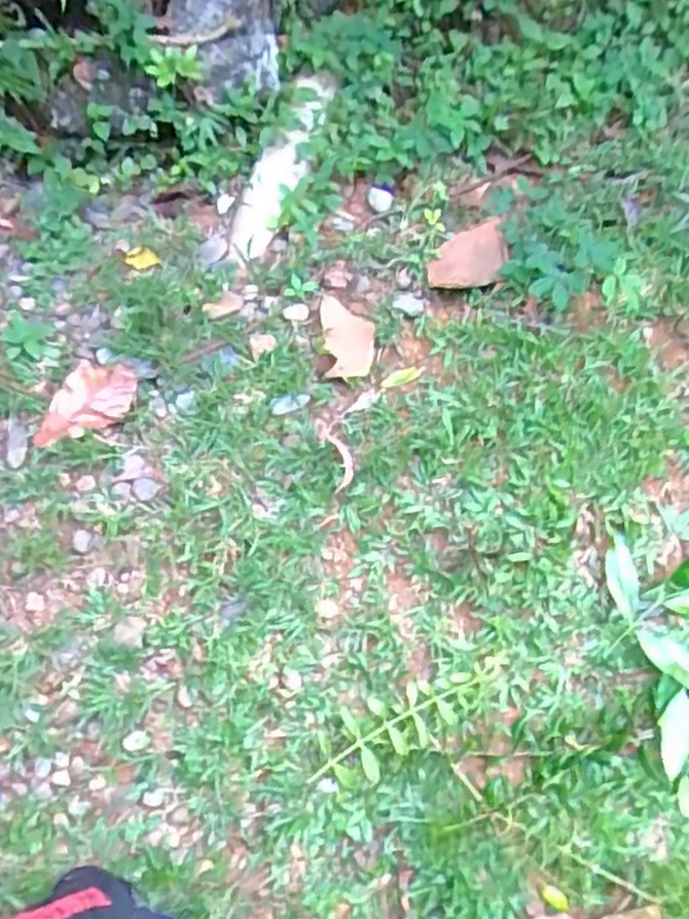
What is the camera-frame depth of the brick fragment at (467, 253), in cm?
110.6
